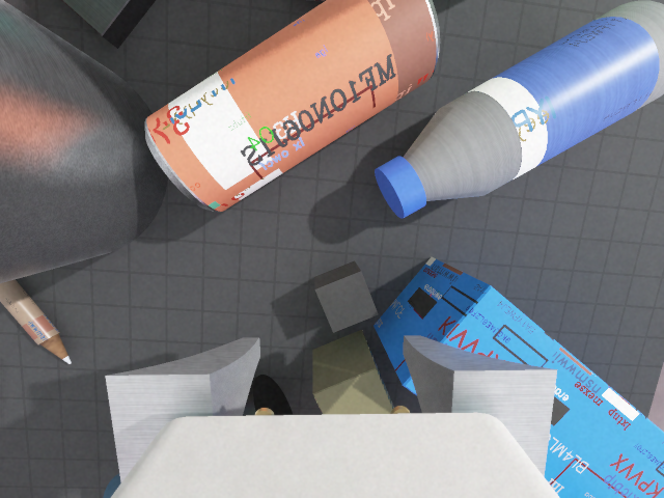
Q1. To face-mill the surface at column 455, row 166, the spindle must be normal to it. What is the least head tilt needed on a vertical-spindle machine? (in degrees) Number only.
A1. 25

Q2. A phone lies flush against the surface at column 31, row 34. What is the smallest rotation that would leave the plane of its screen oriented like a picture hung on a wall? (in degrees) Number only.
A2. 0

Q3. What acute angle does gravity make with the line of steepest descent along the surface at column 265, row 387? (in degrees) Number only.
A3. 0

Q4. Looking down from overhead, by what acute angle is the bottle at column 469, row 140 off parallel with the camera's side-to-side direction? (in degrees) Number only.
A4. 29

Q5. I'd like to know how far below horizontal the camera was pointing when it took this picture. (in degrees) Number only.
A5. 80

